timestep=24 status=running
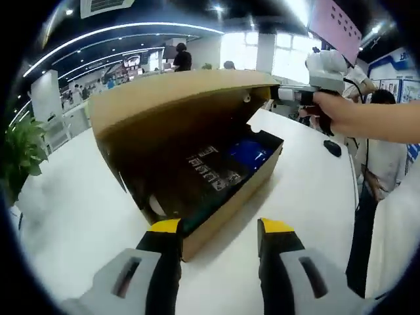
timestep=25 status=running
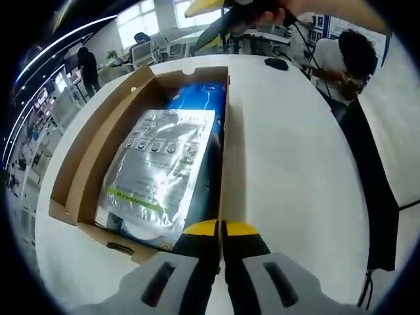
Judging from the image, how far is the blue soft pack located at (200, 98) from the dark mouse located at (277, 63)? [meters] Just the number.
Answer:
0.431
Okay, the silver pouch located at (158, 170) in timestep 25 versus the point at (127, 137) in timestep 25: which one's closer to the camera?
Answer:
silver pouch located at (158, 170) in timestep 25
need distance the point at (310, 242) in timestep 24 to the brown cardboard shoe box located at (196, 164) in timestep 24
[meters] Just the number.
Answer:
0.264
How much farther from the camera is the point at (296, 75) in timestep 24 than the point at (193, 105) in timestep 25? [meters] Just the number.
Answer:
3.007
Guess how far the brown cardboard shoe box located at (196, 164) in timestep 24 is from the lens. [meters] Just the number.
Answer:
0.247
